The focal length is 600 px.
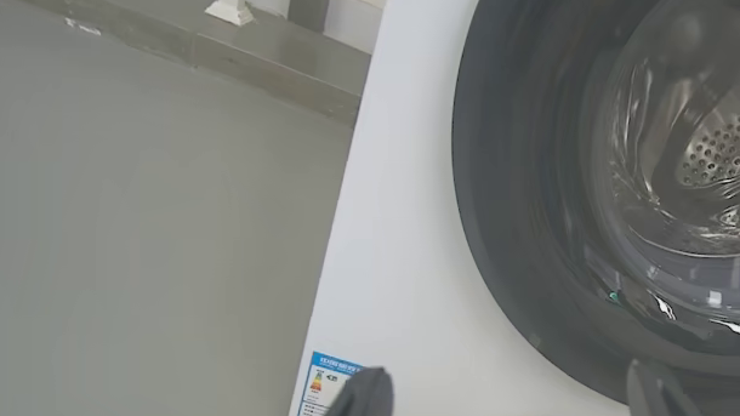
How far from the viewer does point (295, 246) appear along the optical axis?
2.884ft

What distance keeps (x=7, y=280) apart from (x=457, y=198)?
0.529m

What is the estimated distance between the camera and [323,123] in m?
1.174

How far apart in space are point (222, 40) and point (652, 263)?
88.2 centimetres

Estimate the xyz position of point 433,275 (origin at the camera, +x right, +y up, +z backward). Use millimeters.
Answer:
(51, -55, -493)

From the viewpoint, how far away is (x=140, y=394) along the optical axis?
2.089 feet

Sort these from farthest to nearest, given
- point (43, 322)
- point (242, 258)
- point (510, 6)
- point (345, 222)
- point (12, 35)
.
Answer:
point (12, 35) → point (242, 258) → point (43, 322) → point (345, 222) → point (510, 6)

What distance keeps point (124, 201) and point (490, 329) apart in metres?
0.556

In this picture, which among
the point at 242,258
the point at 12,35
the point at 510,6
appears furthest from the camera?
the point at 12,35

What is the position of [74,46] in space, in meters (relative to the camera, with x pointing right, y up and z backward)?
(-0.478, 0.264, -1.166)

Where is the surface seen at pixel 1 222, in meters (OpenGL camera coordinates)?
(-0.408, -0.020, -0.791)

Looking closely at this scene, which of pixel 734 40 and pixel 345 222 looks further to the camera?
pixel 345 222

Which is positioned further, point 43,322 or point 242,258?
point 242,258

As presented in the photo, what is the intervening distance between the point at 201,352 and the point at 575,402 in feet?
1.321

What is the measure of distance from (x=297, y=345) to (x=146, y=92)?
577 mm

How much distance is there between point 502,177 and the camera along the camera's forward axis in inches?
15.63

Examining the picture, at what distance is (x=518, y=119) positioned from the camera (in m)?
0.378

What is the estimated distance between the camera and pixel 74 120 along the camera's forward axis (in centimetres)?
98.9

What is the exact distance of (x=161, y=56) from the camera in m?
1.219

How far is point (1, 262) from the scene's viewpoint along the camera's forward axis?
0.739 m

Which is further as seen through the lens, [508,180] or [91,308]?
[91,308]

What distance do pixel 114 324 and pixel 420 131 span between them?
43.8 cm

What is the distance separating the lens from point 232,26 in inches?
46.80
